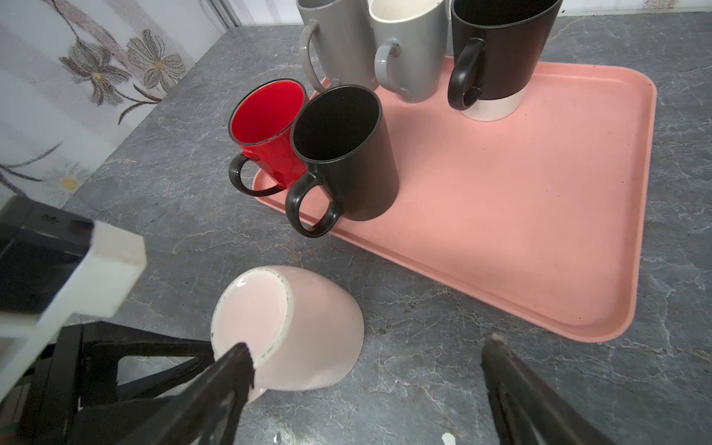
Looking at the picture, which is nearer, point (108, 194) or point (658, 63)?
point (658, 63)

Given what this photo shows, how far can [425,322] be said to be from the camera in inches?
8.38

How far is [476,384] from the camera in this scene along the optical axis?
18.6cm

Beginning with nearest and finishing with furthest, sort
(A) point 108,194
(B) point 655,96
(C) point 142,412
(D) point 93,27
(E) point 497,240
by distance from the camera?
(C) point 142,412 → (E) point 497,240 → (B) point 655,96 → (A) point 108,194 → (D) point 93,27

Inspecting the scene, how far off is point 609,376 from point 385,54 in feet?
0.977

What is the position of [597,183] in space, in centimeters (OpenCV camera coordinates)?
(20.6, -2.6, 22.4)

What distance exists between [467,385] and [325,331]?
11.4 centimetres

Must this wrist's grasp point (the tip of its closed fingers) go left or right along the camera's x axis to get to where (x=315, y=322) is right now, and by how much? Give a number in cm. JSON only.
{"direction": "left", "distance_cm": 3.1}

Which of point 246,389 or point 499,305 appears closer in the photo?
point 246,389

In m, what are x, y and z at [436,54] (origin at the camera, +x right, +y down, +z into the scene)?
(0.077, -0.163, 0.274)

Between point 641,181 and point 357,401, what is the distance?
0.286m

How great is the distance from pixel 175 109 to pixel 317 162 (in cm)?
48.7

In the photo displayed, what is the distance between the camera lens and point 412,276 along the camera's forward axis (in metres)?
0.233

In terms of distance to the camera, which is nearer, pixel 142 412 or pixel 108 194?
pixel 142 412

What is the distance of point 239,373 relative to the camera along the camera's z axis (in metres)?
0.083

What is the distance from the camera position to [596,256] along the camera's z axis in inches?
7.84

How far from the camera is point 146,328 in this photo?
28.4cm

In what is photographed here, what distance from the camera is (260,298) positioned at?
15.1cm

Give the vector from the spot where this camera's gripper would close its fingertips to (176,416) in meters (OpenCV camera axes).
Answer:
(-0.045, -0.004, -0.033)

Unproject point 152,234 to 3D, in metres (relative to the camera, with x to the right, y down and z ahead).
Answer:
(-0.299, 0.026, 0.352)

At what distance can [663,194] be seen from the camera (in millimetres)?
209

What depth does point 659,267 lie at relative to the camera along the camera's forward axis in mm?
188

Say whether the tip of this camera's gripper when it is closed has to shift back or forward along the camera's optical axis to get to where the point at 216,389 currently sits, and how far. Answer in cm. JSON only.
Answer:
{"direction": "back", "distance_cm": 2.4}

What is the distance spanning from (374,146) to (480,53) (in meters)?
0.121

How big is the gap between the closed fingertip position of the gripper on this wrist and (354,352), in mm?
123

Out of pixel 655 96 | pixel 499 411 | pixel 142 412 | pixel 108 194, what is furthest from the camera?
pixel 108 194

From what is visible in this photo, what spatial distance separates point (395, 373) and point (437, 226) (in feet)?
0.415
